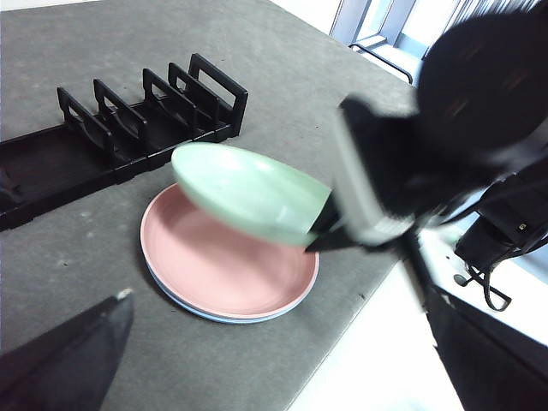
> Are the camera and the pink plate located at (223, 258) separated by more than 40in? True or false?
False
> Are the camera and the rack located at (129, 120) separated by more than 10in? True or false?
True
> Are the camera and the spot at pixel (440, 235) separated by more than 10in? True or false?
True
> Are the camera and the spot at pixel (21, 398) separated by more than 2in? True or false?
True
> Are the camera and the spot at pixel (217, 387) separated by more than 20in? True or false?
False
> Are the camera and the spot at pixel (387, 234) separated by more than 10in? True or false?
False
